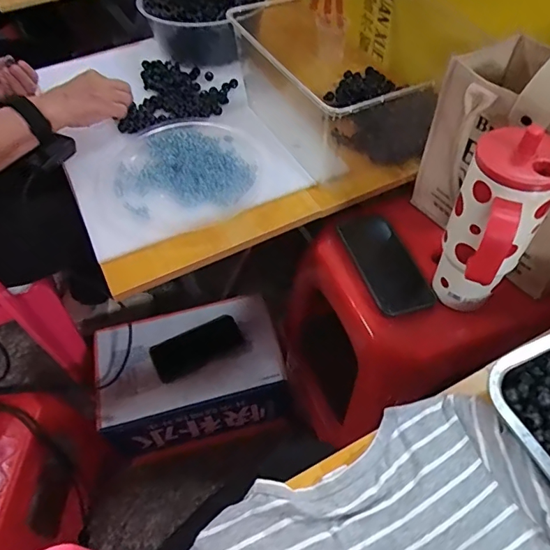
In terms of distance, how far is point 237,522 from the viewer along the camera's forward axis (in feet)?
1.225

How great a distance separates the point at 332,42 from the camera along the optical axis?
2.927 feet

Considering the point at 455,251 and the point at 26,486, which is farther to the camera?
the point at 26,486

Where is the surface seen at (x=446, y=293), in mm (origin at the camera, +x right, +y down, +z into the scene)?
(211, 23, 580)

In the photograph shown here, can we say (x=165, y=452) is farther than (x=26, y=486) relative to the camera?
Yes

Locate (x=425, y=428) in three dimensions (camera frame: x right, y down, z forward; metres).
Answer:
(0.134, 0.137, 0.418)

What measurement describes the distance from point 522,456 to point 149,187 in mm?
540

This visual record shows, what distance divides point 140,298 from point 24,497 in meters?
0.483

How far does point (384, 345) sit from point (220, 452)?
474mm

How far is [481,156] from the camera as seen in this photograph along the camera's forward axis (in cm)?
44.9

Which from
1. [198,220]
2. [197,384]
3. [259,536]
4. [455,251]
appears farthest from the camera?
[197,384]

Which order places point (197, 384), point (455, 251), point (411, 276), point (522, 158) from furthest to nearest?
point (197, 384) → point (411, 276) → point (455, 251) → point (522, 158)

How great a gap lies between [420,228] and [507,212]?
0.904 feet

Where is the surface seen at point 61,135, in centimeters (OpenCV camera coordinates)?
(-29.9, -19.6, 66.1)

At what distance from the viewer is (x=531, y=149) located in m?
0.434

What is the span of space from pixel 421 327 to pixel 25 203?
22.91 inches

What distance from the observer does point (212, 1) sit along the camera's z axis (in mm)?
926

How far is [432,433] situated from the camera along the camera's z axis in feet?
1.366

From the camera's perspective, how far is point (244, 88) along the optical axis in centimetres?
79.1

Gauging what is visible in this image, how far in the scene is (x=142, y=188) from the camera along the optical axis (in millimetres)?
655

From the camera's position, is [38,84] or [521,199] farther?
[38,84]

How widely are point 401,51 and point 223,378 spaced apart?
2.207 feet

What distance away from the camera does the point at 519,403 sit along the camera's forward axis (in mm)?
404
